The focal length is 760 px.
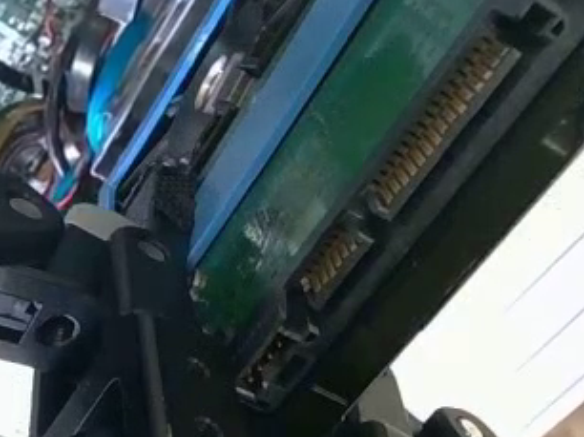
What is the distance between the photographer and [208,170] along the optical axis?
14.4 cm

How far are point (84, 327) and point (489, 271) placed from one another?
1.239ft

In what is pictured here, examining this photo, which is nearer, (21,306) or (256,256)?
(21,306)

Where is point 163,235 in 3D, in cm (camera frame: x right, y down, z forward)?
(-2.1, 0.3, 12.3)

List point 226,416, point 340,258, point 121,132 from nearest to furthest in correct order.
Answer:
1. point 226,416
2. point 340,258
3. point 121,132

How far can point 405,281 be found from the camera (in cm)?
10.1

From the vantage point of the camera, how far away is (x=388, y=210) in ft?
0.33

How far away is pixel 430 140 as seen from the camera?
0.322ft

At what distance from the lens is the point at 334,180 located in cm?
10.9

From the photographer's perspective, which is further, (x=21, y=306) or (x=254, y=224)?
(x=254, y=224)

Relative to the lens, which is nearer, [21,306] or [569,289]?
[21,306]

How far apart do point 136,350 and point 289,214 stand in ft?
0.12

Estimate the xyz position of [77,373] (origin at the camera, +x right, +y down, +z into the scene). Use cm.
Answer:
(-3.0, 2.2, 10.3)

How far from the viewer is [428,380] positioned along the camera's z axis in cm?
48.5

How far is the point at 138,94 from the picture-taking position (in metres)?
0.23

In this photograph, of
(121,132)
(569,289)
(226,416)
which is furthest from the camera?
(569,289)

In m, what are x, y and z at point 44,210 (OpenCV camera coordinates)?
(-0.035, -0.001, 0.105)

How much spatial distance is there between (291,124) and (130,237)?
0.106ft

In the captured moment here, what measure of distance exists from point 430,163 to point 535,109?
1.3 cm

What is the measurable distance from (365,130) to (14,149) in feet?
0.73

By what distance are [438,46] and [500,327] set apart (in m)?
0.40

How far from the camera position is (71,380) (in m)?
0.10

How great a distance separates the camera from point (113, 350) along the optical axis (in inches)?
3.61
